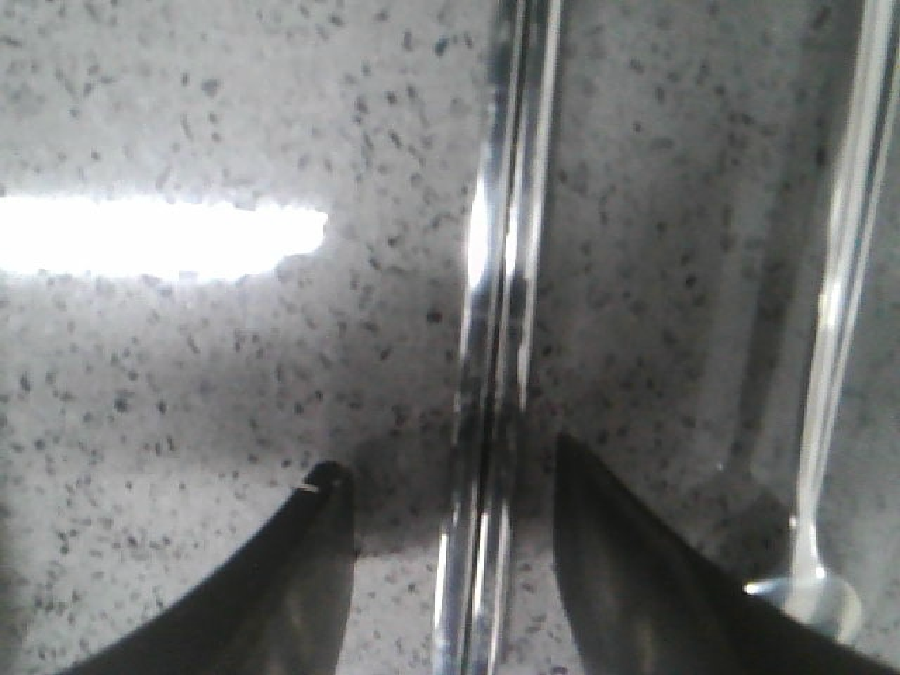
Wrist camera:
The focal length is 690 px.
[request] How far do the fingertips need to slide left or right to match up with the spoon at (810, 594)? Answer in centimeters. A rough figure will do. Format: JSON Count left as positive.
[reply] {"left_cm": -7}
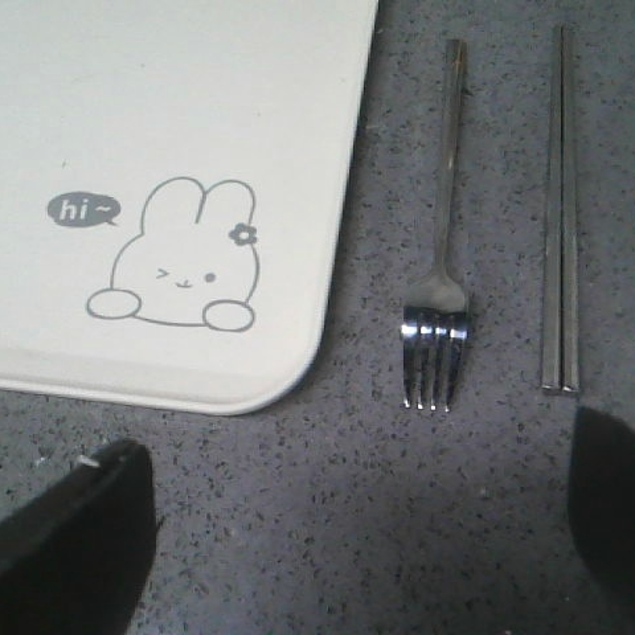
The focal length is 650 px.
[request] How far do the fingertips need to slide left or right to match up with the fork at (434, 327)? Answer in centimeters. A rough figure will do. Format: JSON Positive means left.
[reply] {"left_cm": -3}
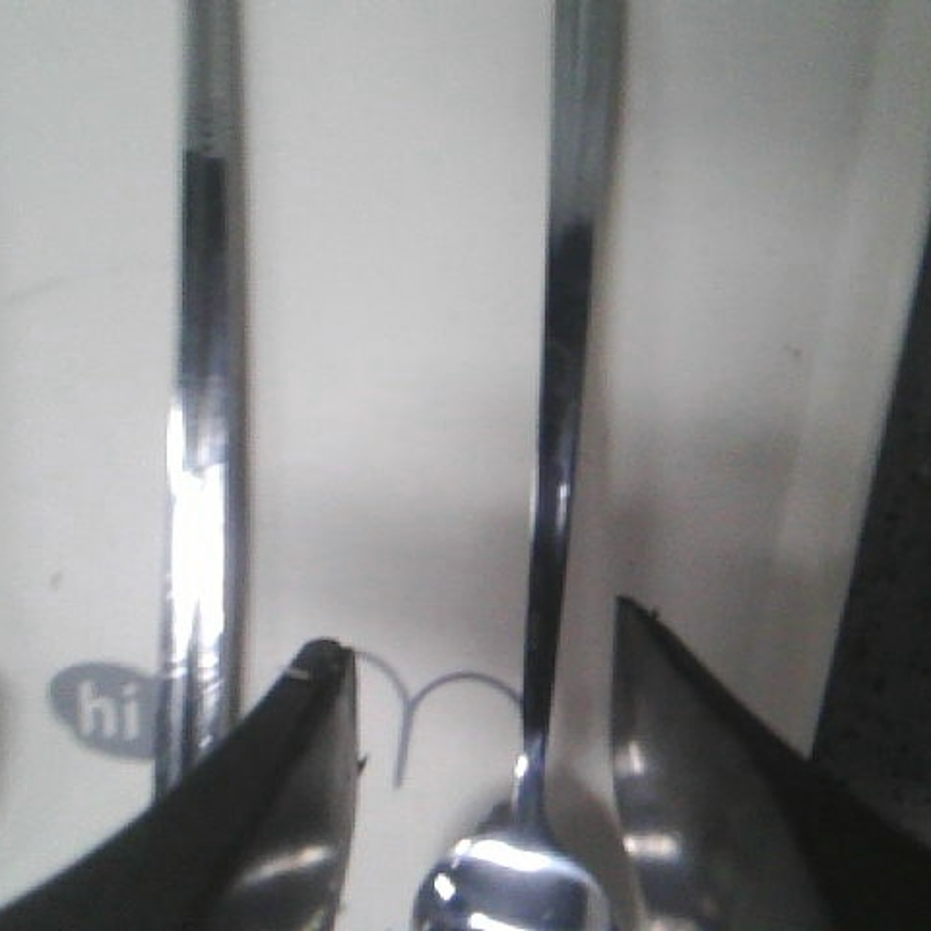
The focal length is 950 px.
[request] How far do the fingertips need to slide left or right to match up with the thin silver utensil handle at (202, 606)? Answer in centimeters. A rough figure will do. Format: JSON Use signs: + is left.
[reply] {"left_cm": 5}
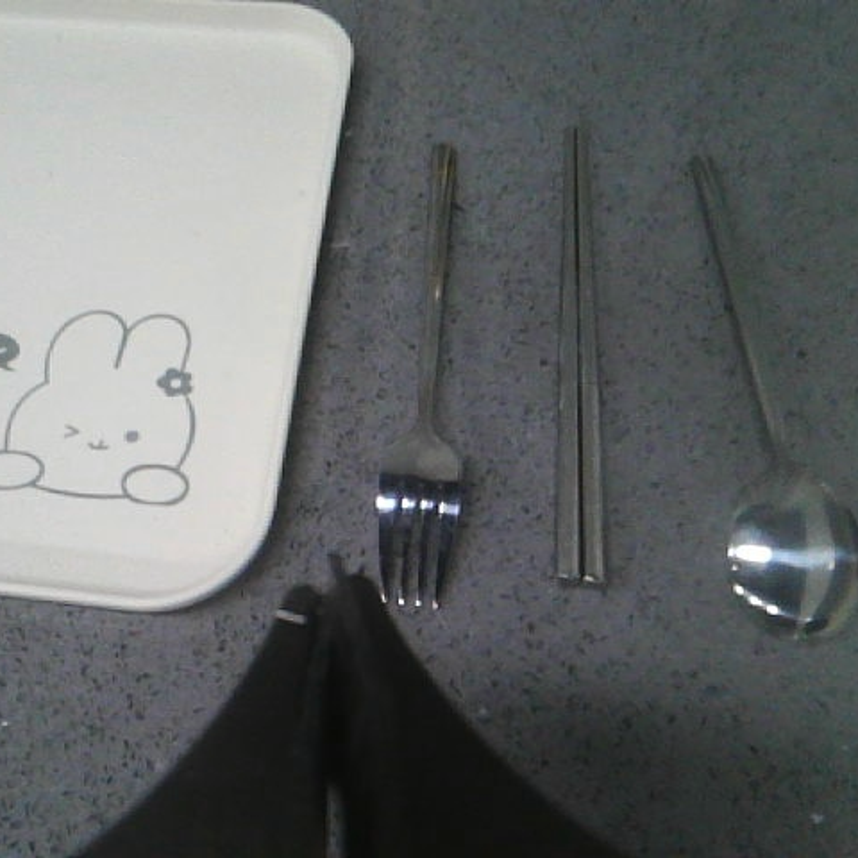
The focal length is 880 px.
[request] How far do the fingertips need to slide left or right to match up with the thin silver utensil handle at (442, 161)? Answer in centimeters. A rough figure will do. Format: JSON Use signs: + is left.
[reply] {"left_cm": -4}
